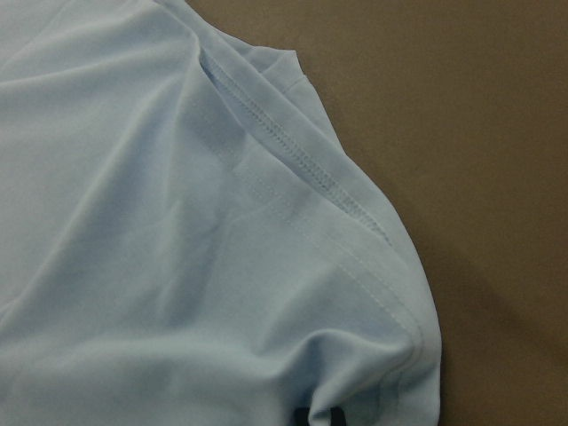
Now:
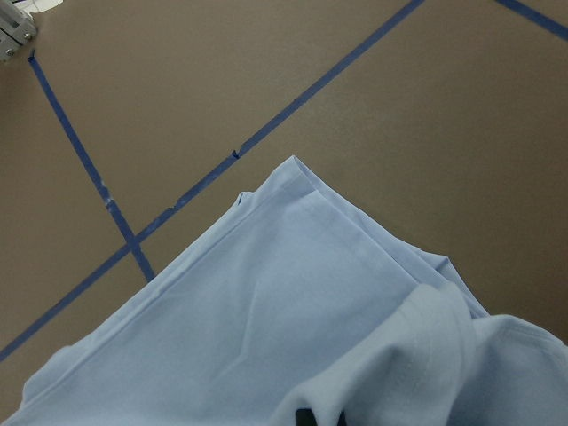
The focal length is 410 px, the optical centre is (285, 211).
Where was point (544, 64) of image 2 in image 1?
out of view
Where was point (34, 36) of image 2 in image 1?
out of view
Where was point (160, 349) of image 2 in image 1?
out of view
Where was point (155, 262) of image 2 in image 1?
out of view
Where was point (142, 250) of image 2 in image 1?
out of view
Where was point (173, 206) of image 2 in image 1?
out of view
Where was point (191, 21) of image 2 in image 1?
out of view
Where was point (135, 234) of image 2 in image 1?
out of view
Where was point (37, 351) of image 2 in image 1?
out of view
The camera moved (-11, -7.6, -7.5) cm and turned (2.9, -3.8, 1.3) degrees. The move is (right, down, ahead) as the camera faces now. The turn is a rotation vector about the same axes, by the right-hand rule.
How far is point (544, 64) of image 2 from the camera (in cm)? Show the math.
Same point in image 1: out of view, so can't triangulate
Depth ≈ 32.3 cm
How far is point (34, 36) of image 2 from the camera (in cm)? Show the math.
Same point in image 1: out of view, so can't triangulate
Depth ≈ 56.1 cm
